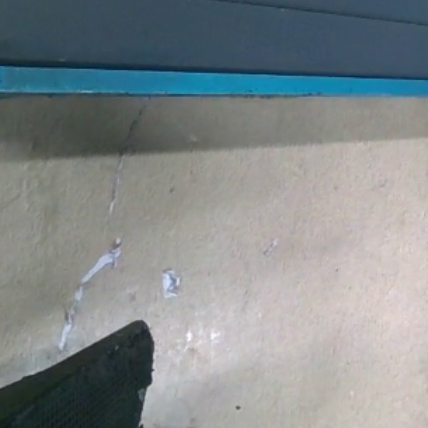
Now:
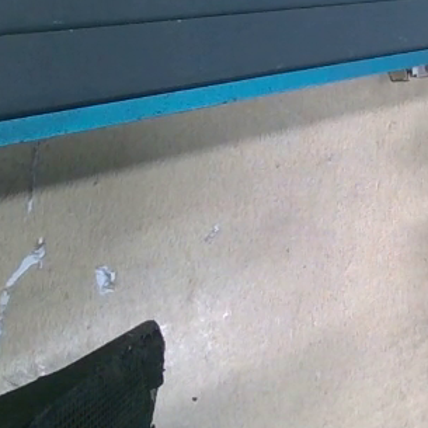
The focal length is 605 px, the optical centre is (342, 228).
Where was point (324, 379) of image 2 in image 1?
[357, 399]
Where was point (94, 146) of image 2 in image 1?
[175, 155]
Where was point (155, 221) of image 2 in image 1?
[221, 231]
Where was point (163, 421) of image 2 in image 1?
[206, 427]
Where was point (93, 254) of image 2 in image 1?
[162, 258]
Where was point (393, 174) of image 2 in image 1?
out of view
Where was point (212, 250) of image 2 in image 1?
[269, 264]
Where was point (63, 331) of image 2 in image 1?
hidden
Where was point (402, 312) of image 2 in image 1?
out of view
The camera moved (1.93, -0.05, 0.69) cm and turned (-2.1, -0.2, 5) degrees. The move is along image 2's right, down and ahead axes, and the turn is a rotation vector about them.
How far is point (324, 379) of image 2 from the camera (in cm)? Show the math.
Same point in image 1: (357, 399)
Lens distortion: small
Without the rotation = (357, 399) rotated by (2.1, 0.2, -5) degrees = (373, 373)
Disparity in x = 373 - 324 = 49 px
Pixels from centre = 373 - 342 = 31 px
Depth = (focal length * move right - pixels from centre * move ahead) / disparity = (605 * 1.93 - 31 * 0.69) / 49 = (1167.65 - 21.39) / 49 = 1146.26 / 49 = 23.4 cm
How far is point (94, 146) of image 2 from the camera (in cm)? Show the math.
Same point in image 1: (175, 155)
Lens distortion: small
Without the rotation = (175, 155) rotated by (2.1, 0.2, -5) degrees = (170, 147)
Disparity in x = 170 - 94 = 76 px
Pixels from centre = 170 - 342 = -172 px
Depth = (focal length * move right - pixels from centre * move ahead) / disparity = (605 * 1.93 - (-172) * 0.69) / 76 = (1167.65 - (-118.68)) / 76 = 1286.33 / 76 = 16.9 cm
